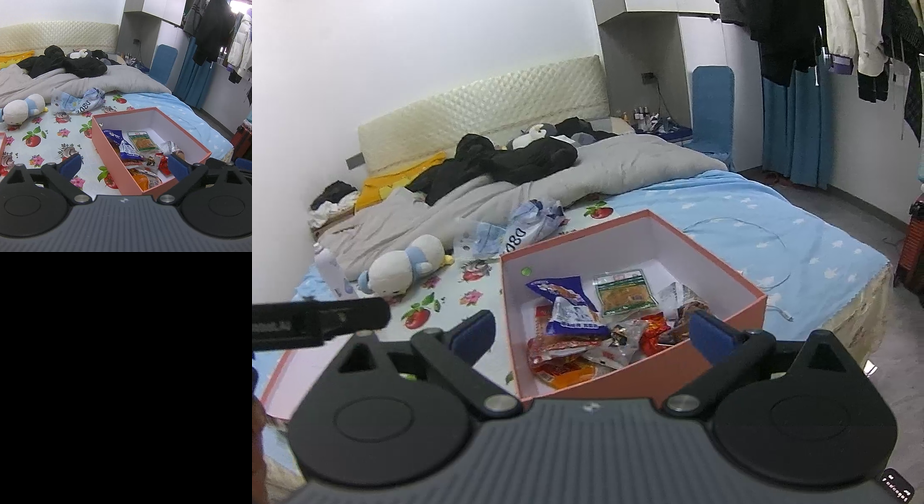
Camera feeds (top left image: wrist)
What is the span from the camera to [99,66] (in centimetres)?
103.4

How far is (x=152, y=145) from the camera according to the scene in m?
0.586

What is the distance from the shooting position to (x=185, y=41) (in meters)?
2.001

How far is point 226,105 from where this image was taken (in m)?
1.911

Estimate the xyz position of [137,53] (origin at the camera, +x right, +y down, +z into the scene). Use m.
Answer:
(0.187, -1.181, 2.158)

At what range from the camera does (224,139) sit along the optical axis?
766 millimetres

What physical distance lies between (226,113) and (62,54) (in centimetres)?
240.6

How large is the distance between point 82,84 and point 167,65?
4.460 feet

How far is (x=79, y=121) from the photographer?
0.658 metres

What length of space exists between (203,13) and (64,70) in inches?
57.95

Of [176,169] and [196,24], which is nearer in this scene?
[176,169]

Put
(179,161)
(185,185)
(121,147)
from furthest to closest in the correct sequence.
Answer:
1. (121,147)
2. (179,161)
3. (185,185)

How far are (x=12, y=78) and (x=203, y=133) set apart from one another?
4.322ft

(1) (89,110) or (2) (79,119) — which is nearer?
(2) (79,119)

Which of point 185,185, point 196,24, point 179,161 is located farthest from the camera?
point 196,24

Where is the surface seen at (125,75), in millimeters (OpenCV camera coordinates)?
(-5, -391, 1079)

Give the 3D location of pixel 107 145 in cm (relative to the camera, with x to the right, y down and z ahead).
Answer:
(-5.4, 5.7, 42.1)

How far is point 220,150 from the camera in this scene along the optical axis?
673mm

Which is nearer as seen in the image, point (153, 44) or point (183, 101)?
point (153, 44)

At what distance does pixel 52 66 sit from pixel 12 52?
117.9 cm

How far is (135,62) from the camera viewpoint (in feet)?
6.867

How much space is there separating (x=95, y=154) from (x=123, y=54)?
203.2cm

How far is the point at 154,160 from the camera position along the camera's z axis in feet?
1.606
